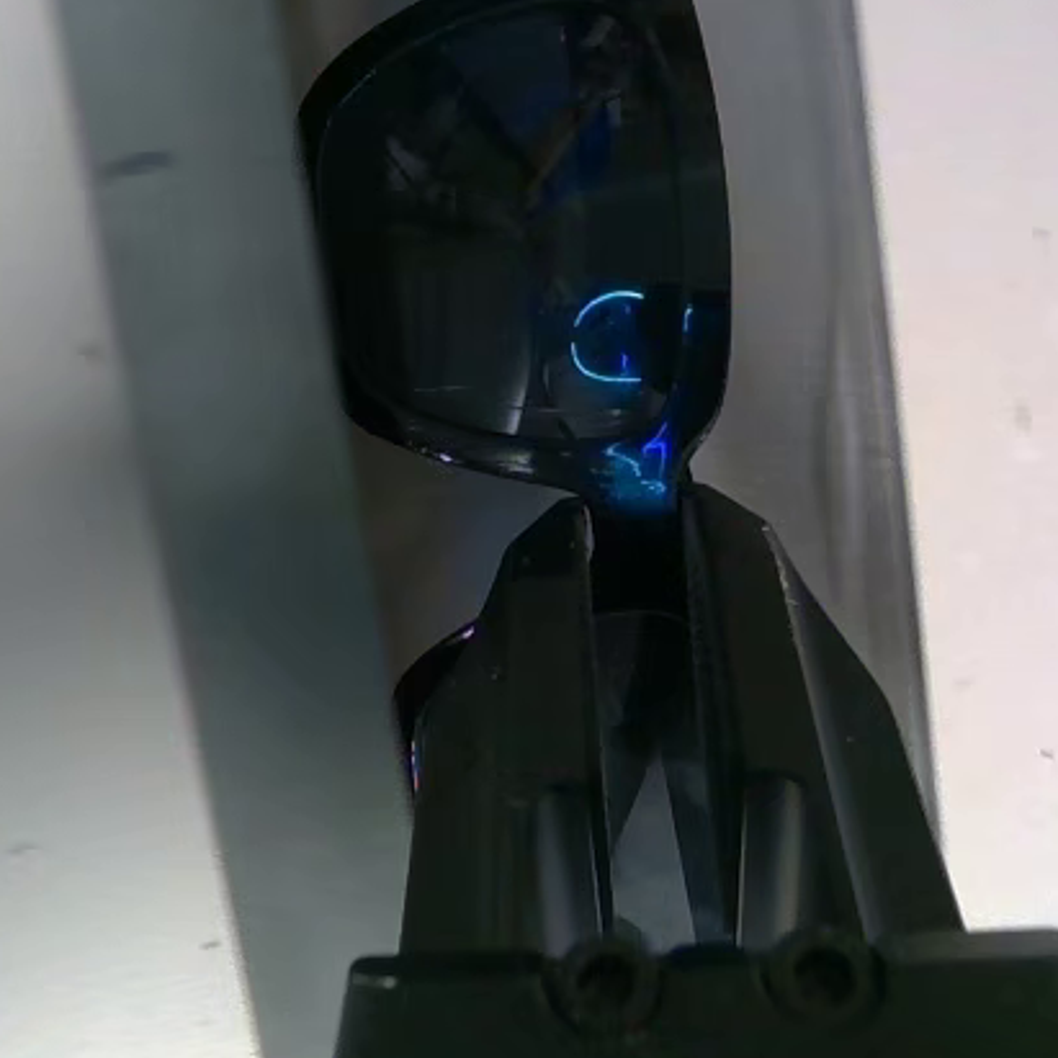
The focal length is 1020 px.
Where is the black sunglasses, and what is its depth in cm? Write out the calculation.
Location: (529, 250)
Opposite edges: (322, 253), (723, 190)
Apparent span = √((723 - 322)² + (253 - 190)²) = 406 px
Actual span ≈ 5.0 cm
Depth = focal length · actual span / apparent span = 1020 · 5.0 / 406 = 12.6 cm
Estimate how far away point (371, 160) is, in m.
0.124
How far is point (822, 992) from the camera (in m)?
0.062
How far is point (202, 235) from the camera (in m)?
0.130
